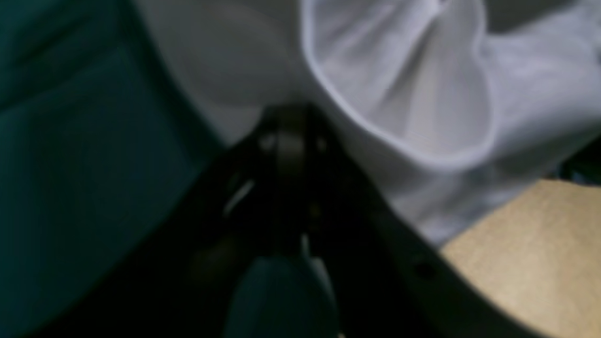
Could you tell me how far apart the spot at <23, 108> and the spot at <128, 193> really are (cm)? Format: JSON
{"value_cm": 5.4}
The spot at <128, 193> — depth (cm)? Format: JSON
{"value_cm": 14.9}
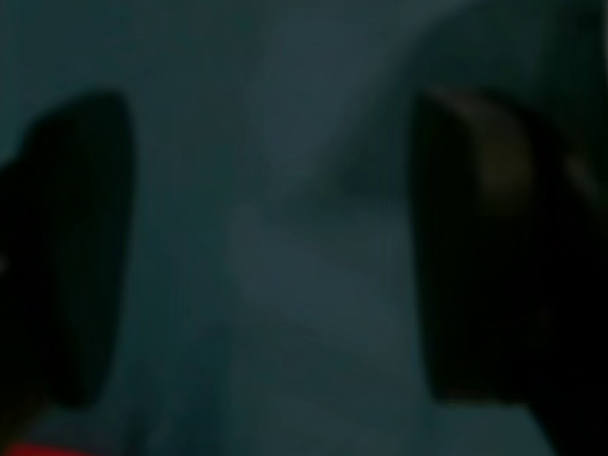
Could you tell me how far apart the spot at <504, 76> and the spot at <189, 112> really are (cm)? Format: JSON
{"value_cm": 7.3}
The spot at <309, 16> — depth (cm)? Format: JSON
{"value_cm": 16.6}
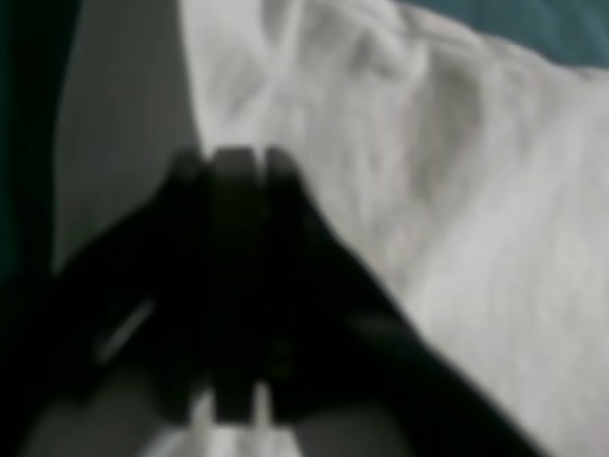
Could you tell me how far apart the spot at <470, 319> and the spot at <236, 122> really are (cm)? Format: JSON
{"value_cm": 9.5}
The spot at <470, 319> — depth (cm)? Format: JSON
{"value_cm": 18.7}
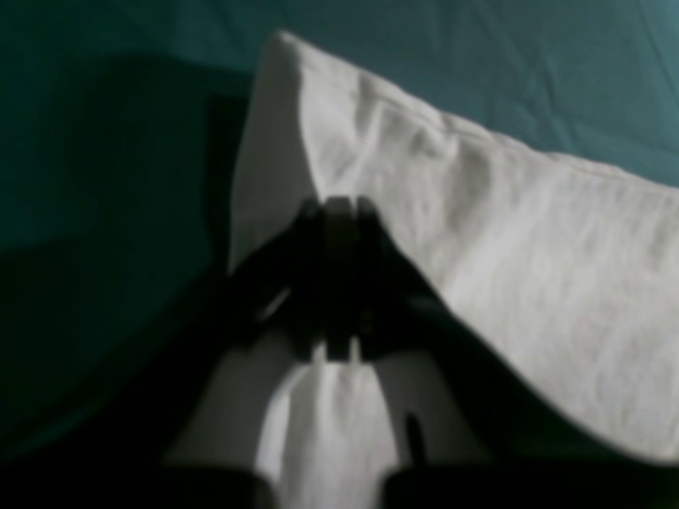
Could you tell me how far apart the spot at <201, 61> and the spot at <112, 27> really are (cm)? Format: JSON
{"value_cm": 2.3}
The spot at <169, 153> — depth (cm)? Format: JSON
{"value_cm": 10.8}
